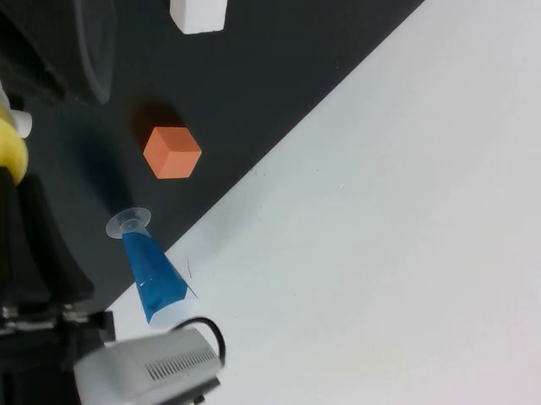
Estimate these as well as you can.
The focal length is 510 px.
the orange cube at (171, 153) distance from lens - 49.9 centimeters
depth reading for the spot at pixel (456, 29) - 55.7 centimeters
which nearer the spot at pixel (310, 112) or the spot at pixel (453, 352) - The spot at pixel (453, 352)
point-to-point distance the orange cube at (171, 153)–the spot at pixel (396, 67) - 27.7 centimeters
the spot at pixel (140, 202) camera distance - 60.3 centimeters
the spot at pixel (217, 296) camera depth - 67.0 centimeters
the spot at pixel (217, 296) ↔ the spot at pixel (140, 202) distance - 16.3 centimeters
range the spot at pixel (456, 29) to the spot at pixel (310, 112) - 18.7 centimeters
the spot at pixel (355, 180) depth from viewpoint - 59.1 centimeters
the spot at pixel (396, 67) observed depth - 58.7 centimeters
